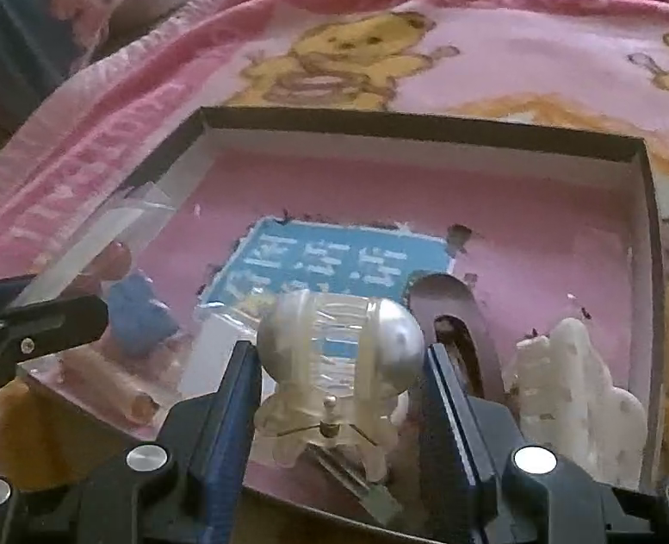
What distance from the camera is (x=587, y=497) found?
0.067 meters

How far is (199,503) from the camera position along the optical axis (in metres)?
0.073

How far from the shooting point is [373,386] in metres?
0.114

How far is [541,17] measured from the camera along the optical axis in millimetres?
450

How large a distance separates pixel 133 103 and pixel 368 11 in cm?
26.8

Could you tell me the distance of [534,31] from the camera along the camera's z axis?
43.2cm

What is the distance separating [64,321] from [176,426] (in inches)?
3.69

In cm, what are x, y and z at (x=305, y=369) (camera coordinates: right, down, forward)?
(-0.6, 2.1, 11.4)

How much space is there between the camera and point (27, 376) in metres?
0.222

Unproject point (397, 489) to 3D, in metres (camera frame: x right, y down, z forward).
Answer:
(0.021, 0.074, 0.169)

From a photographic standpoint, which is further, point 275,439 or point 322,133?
point 322,133

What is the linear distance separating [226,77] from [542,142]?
1.050ft

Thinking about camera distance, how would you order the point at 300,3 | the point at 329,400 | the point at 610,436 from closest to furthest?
1. the point at 329,400
2. the point at 610,436
3. the point at 300,3

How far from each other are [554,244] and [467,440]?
201mm

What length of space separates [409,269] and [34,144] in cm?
39.4

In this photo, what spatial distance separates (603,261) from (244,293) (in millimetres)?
187

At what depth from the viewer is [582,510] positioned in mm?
65

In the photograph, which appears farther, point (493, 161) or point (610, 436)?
point (493, 161)

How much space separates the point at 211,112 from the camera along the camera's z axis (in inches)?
14.23

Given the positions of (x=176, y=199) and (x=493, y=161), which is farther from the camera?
(x=176, y=199)

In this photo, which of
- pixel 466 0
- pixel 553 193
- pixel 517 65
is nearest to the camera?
pixel 553 193

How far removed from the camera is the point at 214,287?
283 mm

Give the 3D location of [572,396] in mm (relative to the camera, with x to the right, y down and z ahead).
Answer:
(77, 41, 156)
